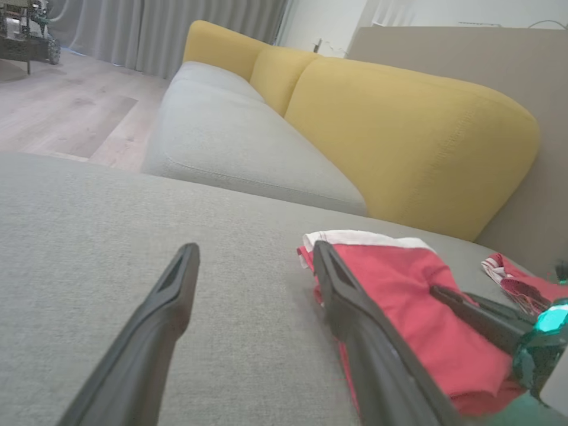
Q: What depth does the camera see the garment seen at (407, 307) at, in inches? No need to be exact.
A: 10 inches
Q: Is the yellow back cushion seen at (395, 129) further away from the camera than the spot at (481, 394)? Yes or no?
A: yes
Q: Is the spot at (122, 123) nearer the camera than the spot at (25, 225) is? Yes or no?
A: no
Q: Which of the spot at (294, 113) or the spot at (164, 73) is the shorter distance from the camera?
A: the spot at (294, 113)
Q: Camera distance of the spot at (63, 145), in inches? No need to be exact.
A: 44 inches
